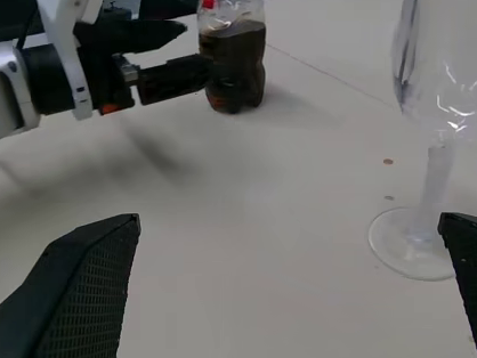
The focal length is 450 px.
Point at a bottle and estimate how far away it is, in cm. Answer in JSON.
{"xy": [231, 14], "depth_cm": 38.0}
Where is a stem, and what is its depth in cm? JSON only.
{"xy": [441, 155], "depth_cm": 25.4}
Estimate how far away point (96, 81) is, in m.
0.316
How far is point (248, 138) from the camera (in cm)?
40.2
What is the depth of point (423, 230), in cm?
29.2
